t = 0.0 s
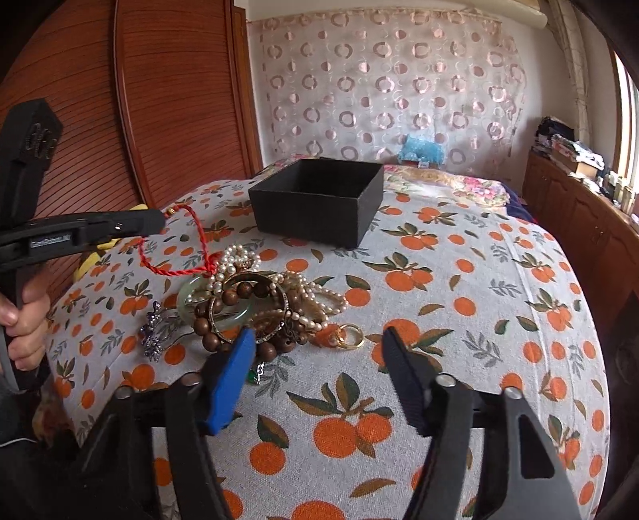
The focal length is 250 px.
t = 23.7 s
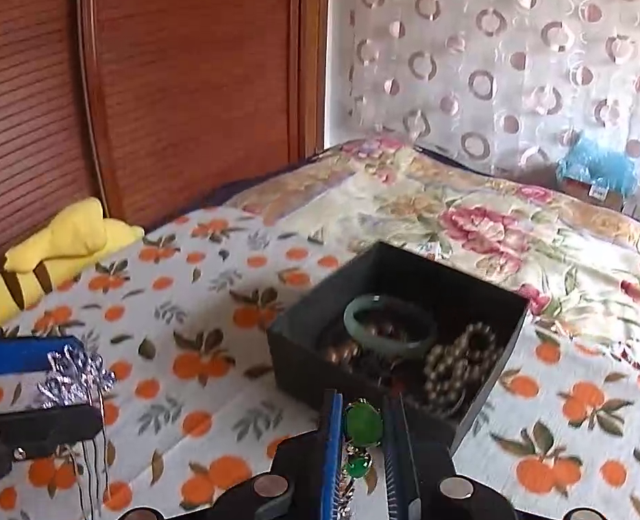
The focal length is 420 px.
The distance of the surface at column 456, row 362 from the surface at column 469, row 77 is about 77 in.
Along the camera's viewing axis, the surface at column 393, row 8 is 73 in out.
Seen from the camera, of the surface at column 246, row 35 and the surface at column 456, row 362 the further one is the surface at column 246, row 35.
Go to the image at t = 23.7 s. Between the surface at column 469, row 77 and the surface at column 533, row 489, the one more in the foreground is the surface at column 533, row 489.
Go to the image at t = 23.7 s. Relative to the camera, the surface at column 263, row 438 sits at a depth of 10 in.
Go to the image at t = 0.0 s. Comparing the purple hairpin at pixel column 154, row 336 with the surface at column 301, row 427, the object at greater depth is the purple hairpin at pixel column 154, row 336.
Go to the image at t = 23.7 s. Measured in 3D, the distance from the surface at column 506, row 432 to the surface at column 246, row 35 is 46 in.
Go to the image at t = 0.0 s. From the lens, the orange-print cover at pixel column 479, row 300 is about 7 in away.
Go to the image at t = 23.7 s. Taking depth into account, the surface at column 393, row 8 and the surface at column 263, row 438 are 86 in apart.
